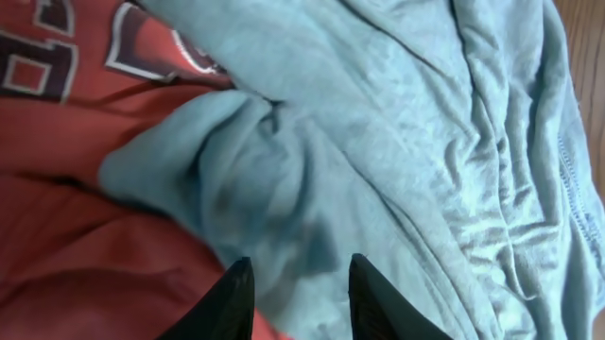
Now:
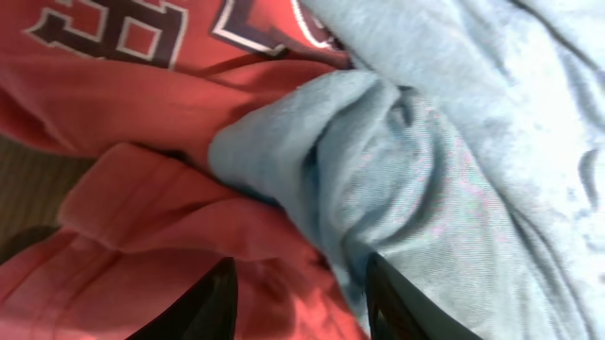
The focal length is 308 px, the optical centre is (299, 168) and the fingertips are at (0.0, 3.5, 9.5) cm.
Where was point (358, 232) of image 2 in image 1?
[241, 226]
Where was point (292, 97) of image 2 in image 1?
[169, 118]
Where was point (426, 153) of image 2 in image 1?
[295, 154]
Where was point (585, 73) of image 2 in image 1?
[437, 78]
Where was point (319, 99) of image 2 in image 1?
[193, 118]
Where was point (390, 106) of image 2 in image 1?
[261, 118]
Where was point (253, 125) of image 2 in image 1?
[137, 145]
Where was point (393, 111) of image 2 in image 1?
[263, 123]
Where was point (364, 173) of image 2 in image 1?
[241, 177]
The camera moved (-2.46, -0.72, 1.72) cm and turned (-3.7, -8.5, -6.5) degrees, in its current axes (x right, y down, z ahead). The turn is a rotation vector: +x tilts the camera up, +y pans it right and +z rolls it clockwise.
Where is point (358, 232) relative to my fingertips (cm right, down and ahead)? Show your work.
Same point in image 1: (241, 226)
Lens distortion: small
Without the rotation = (241, 226) rotated by (3.7, 8.5, 6.5) degrees = (283, 201)
Shift in x = 283 - 358 = -75 px
Pixels from centre = 283 - 299 = -16 px
Depth = (focal length · move right - pixels from centre · move ahead) / shift = (308 · (-2.46) - (-16) · 1.72) / (-75) = (-757.68 - (-27.52)) / (-75) = -730.16 / (-75) = 9.7 cm
Right of the camera = (x - centre x) · depth / focal length = (358 - 299) · 9.7 / 308 = 1.9 cm
Down from the camera = (y - centre y) · depth / focal length = (232 - 168) · 9.7 / 308 = 2.0 cm
From the fingertips = (right, down, depth) - fingertips = (1.9, 2.0, 9.7) - (0.0, 3.5, 9.5) = (1.9, -1.5, 0.2) cm
Between the fingers? maybe
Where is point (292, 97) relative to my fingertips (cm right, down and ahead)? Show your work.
Same point in image 1: (169, 118)
Lens distortion: small
Without the rotation = (169, 118) rotated by (3.7, 8.5, 6.5) degrees = (226, 89)
Shift in x = 226 - 292 = -66 px
Pixels from centre = 226 - 299 = -73 px
Depth = (focal length · move right - pixels from centre · move ahead) / shift = (308 · (-2.46) - (-73) · 1.72) / (-66) = (-757.68 - (-125.56)) / (-66) = -632.12 / (-66) = 9.6 cm
Right of the camera = (x - centre x) · depth / focal length = (292 - 299) · 9.6 / 308 = -0.2 cm
Down from the camera = (y - centre y) · depth / focal length = (97 - 168) · 9.6 / 308 = -2.2 cm
From the fingertips = (right, down, depth) - fingertips = (-0.2, -2.2, 9.6) - (0.0, 3.5, 9.5) = (-0.2, -5.7, 0.1) cm
Between the fingers? no
